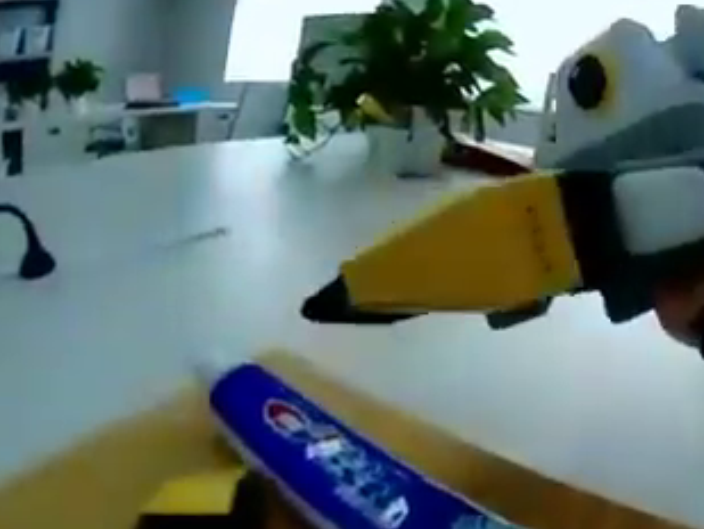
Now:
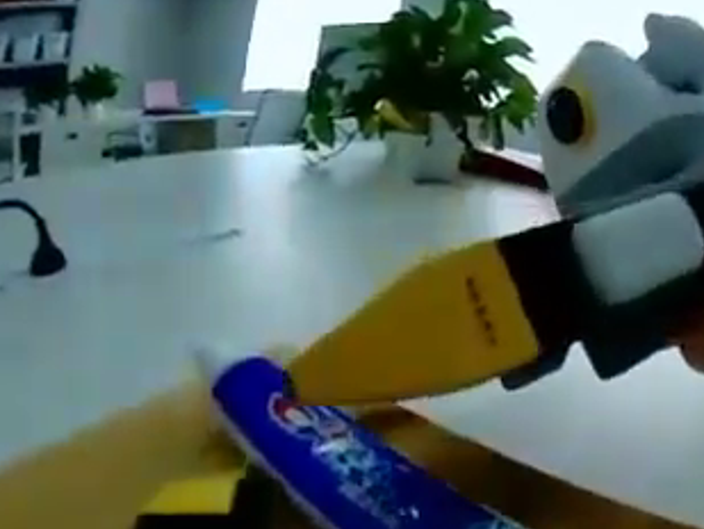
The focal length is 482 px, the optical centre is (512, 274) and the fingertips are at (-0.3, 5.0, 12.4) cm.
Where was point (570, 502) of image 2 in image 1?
[549, 496]
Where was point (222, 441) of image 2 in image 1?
[220, 447]
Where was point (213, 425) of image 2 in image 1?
[210, 431]
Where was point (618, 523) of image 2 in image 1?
[593, 514]
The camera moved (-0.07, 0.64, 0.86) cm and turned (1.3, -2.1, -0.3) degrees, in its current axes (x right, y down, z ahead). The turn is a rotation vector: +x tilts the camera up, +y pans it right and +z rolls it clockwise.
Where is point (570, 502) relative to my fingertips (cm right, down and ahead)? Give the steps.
Same point in image 1: (549, 496)
Lens distortion: too large to triangulate
Estimated depth: about 13.7 cm
Right of the camera: about 1.8 cm
Down from the camera: about 7.1 cm
Offset = (right, down, depth) - fingertips = (1.8, 7.1, 13.7) - (-0.3, 5.0, 12.4) = (2.1, 2.1, 1.3) cm
Would the fingertips close on that exact spot? no
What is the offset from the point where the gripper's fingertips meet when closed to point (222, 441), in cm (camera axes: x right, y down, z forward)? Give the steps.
Same point in image 1: (220, 447)
Lens distortion: too large to triangulate
Estimated depth: about 12.9 cm
Right of the camera: about -9.4 cm
Down from the camera: about 5.4 cm
Offset = (right, down, depth) - fingertips = (-9.4, 5.4, 12.9) - (-0.3, 5.0, 12.4) = (-9.1, 0.4, 0.5) cm
Would the fingertips close on that exact spot? no
